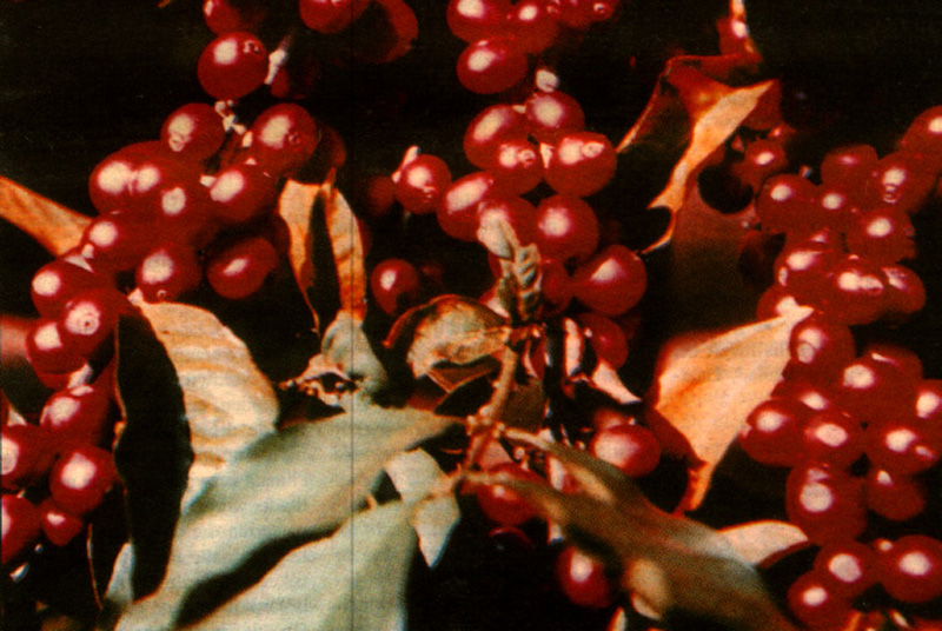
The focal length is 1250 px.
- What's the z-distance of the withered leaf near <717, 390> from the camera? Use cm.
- about 14.5 centimetres
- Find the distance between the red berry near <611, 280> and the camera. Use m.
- about 0.140 metres
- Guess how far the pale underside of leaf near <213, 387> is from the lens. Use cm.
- about 13.9 centimetres
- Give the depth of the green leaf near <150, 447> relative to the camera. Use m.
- about 0.135 metres
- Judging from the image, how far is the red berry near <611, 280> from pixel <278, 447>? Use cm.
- about 4.1 centimetres
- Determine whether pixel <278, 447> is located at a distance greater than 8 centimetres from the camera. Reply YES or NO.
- YES
